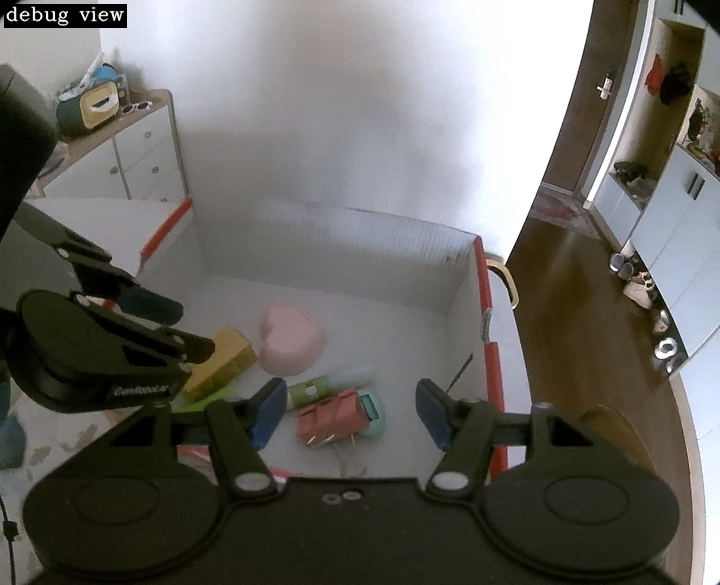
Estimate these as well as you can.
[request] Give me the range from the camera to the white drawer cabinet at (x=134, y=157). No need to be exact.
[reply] 80 centimetres
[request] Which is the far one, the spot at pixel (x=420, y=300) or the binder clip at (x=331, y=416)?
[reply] the spot at pixel (x=420, y=300)
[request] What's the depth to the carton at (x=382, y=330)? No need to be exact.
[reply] 33 centimetres
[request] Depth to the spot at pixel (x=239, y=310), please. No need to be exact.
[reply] 34 centimetres
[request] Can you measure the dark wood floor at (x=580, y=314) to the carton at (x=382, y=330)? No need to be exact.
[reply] 156 centimetres
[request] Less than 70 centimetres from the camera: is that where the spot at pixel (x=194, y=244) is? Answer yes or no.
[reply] yes
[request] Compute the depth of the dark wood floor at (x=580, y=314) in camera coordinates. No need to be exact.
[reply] 142 centimetres
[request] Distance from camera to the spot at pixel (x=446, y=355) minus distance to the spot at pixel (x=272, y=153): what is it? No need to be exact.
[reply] -71 centimetres
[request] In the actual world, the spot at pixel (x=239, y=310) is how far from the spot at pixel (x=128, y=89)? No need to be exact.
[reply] 110 centimetres
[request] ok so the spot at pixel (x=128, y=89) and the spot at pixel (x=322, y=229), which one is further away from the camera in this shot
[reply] the spot at pixel (x=128, y=89)
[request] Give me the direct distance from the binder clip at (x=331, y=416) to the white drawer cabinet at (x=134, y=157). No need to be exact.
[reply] 102 centimetres
